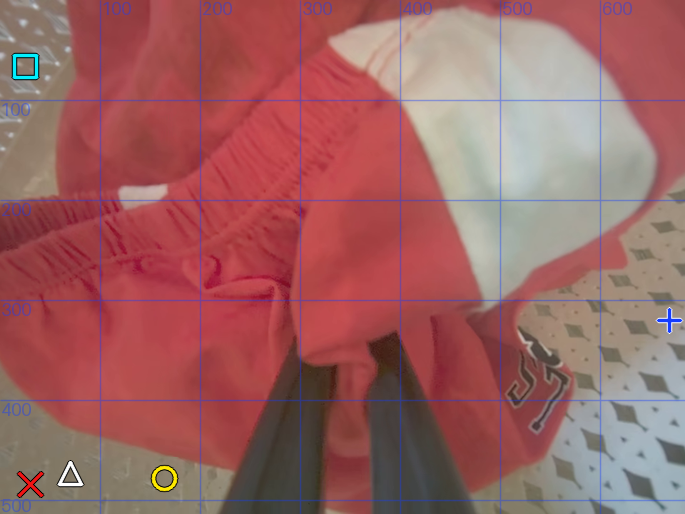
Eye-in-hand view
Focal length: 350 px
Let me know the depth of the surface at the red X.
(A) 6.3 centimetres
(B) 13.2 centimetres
(B)
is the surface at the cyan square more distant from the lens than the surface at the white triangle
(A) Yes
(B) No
(B)
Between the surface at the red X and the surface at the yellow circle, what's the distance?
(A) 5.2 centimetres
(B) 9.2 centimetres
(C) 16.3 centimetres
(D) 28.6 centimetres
(A)
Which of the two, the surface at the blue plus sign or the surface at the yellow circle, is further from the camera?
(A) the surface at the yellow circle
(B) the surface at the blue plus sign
(A)
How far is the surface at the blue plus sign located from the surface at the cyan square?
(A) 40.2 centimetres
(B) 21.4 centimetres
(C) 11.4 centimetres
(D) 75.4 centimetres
(B)
